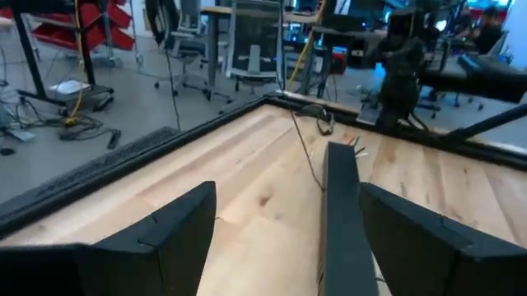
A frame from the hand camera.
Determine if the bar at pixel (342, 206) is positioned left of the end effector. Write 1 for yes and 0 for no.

0

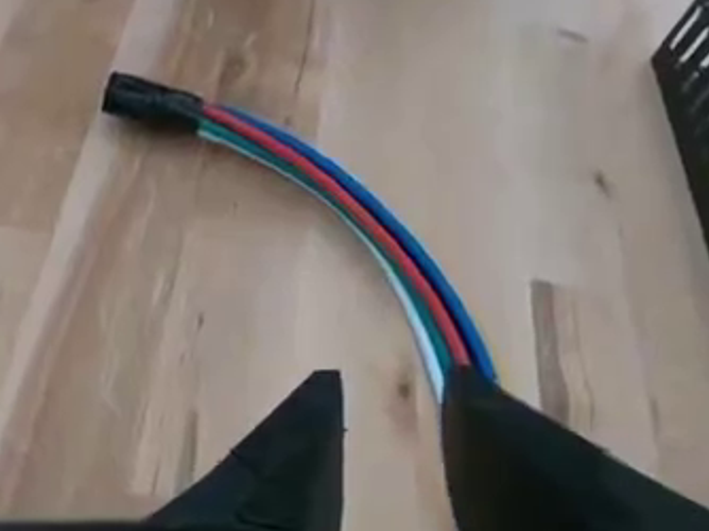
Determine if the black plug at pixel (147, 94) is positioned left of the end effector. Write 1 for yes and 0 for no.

1

